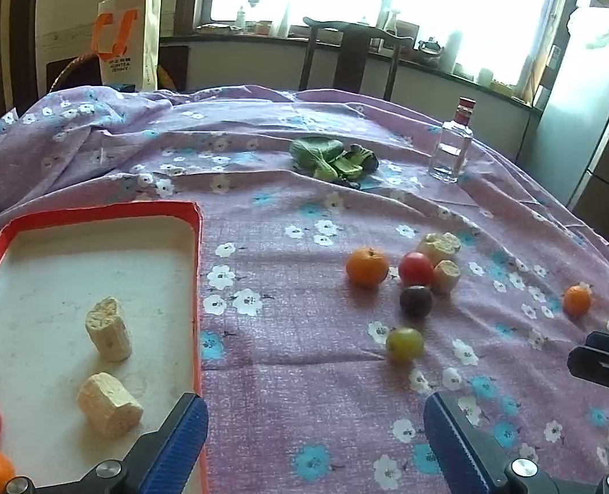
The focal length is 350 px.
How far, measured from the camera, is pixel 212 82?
1.514 metres

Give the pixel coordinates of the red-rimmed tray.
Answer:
[189,279]

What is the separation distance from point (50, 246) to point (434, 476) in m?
0.372

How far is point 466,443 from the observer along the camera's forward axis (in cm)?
7.0

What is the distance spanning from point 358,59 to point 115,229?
1.382m

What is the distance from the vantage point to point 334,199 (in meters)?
0.399

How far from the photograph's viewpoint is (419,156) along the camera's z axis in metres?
0.575

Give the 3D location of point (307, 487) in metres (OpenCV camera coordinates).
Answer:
(0.001, 0.131, 0.162)

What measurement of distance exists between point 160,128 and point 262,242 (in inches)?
14.32

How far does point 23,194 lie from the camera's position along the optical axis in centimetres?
32.4

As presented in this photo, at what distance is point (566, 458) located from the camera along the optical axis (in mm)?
182

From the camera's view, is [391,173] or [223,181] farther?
[391,173]

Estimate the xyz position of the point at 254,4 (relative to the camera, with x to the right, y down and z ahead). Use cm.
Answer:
(-23.9, -115.6, 136.7)

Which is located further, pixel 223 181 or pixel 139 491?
pixel 223 181

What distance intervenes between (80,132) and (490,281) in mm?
525

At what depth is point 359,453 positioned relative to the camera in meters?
0.181

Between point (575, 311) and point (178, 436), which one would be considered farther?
point (575, 311)

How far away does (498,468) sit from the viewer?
0.059 m
